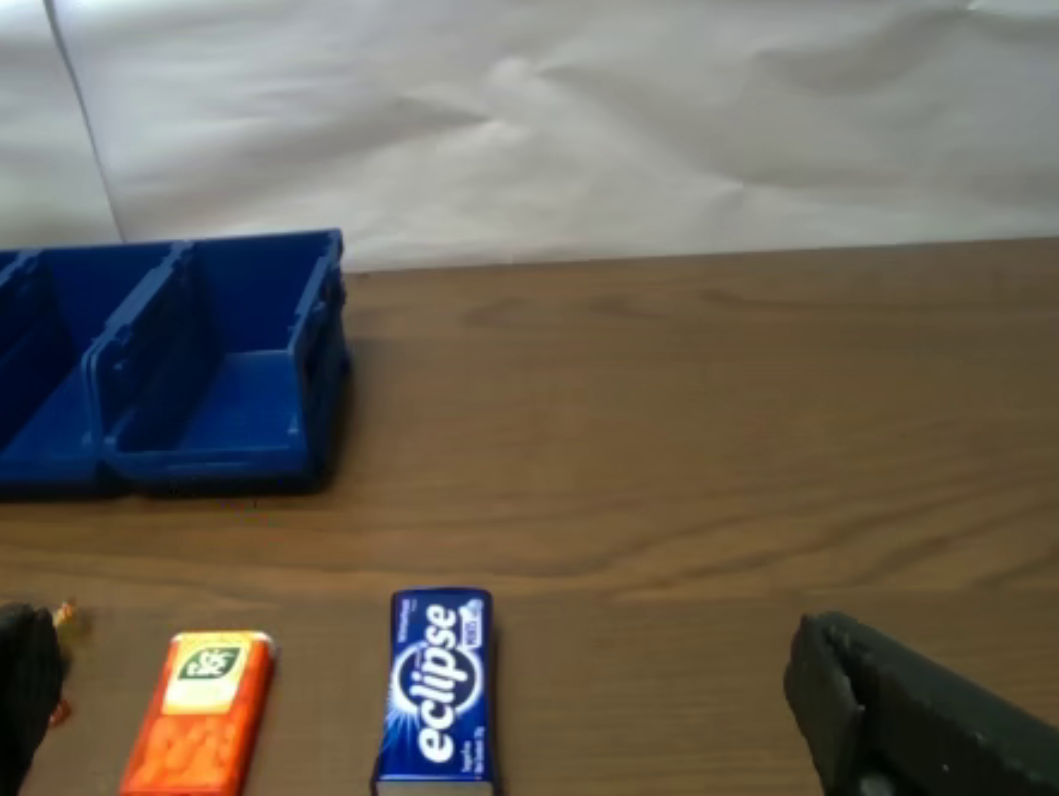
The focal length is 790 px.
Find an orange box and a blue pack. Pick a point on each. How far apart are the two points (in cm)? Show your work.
Orange box: pixel (188, 761), depth ≈ 25.4 cm
Blue pack: pixel (439, 725), depth ≈ 24.2 cm
Difference across the image ≈ 8.3 cm
Depth difference = 25.4 − 24.2 = 1.2 cm
Straight-line distance = √(difference across the image² + depth difference²) = √(8.3² + 1.2²) = 8.4 cm
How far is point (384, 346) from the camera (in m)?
0.522
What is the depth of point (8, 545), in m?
0.376
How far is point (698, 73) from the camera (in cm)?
53.3
